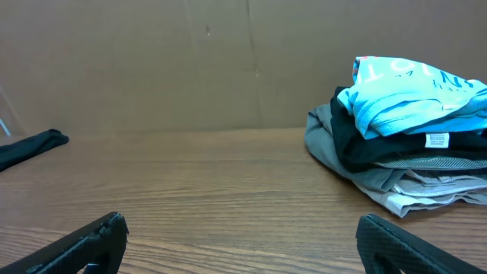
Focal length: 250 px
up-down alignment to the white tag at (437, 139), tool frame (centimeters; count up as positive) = -5.7
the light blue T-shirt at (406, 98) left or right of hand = right
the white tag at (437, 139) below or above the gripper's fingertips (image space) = above
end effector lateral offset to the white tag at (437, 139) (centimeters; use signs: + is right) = +23.8
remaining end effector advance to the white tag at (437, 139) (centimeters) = 20.0
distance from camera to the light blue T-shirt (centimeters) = 32.0
